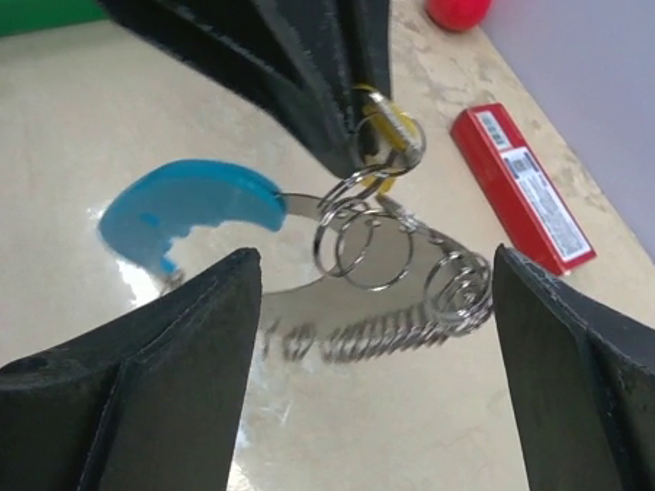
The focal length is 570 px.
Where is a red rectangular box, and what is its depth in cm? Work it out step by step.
Pixel: (535, 217)
Endpoints: (467, 109), (569, 271)
Apparent size = sqrt((569 - 467)^2 + (271 - 109)^2) = 191 px
Real size ≈ 18.6 cm
Depth = focal length * real size / apparent size = 570 * 18.6 / 191 = 55.5 cm
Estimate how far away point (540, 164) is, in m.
0.574
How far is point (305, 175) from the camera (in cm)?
52.1
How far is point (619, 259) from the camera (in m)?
0.605
